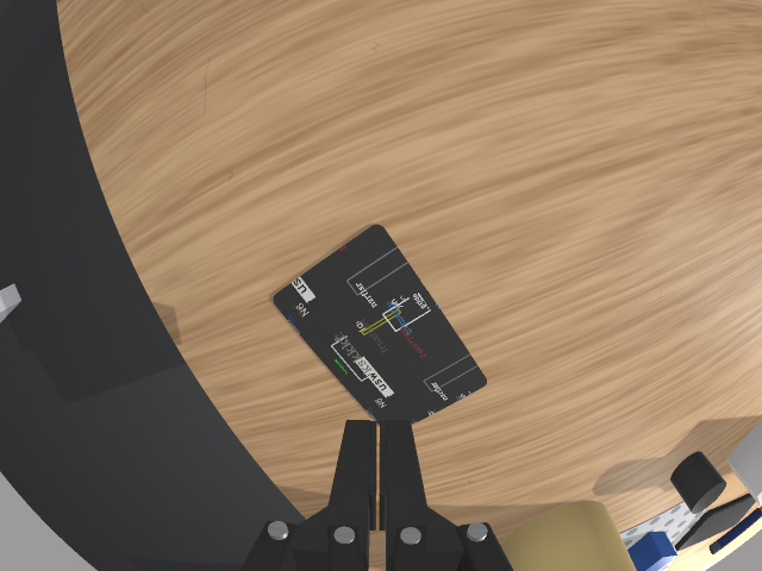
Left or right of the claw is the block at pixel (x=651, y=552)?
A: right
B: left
A
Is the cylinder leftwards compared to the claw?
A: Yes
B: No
B
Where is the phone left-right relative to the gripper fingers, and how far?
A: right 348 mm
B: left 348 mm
A
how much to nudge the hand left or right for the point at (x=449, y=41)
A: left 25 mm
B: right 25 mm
B
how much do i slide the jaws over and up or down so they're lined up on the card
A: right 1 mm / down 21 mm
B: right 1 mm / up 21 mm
B
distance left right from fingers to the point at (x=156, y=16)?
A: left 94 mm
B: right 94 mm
A
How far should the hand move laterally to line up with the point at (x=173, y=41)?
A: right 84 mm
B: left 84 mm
B
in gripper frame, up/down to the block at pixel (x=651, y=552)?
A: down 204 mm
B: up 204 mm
A
